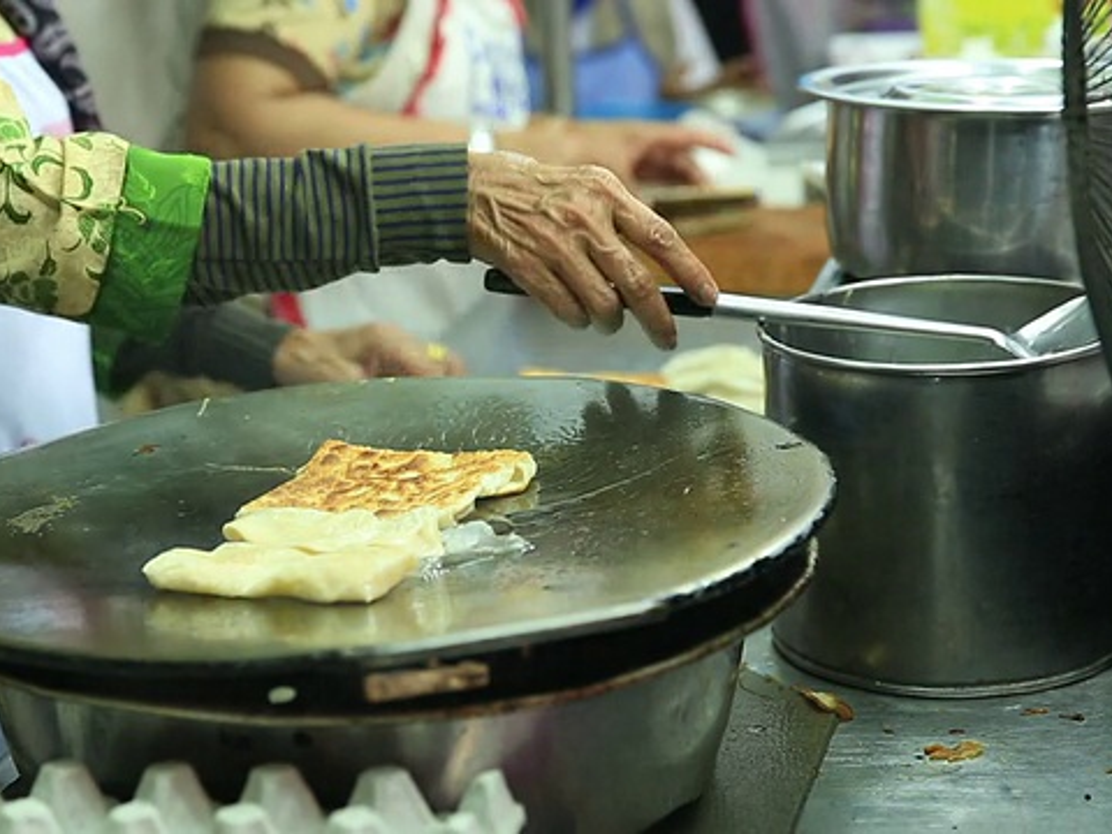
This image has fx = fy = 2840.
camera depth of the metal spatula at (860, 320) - 69.6 in
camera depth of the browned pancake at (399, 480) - 64.6 in
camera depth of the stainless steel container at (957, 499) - 68.7 in
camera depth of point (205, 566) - 58.3 in
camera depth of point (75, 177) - 68.5 in
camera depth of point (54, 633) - 55.5 in
